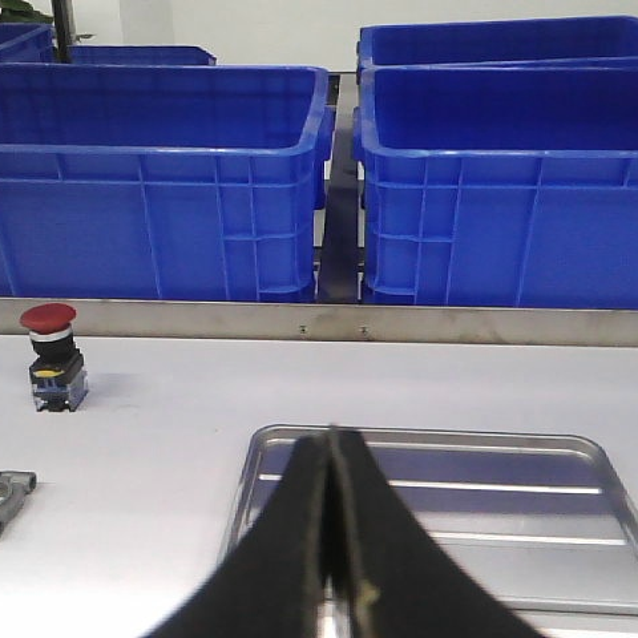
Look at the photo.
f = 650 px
(1) The silver tray located at column 532, row 512, left of the hand or right of it? Answer in a sentence.
Solution: With respect to the fingers, the silver tray located at column 532, row 512 is located on the right.
(2) In the end effector frame, what up/down move lines me up with the silver tray located at column 532, row 512? Answer in a sentence.
Solution: In the end effector's frame, the silver tray located at column 532, row 512's up/down displacement from the approach line is 17.6 cm down.
(3) From the fingertips, how far forward (along the gripper axis) is the silver tray located at column 532, row 512? Answer in a sentence.
Solution: Projected onto the approach axis, the distance from the fingertips to the silver tray located at column 532, row 512 comes to 21.4 cm.
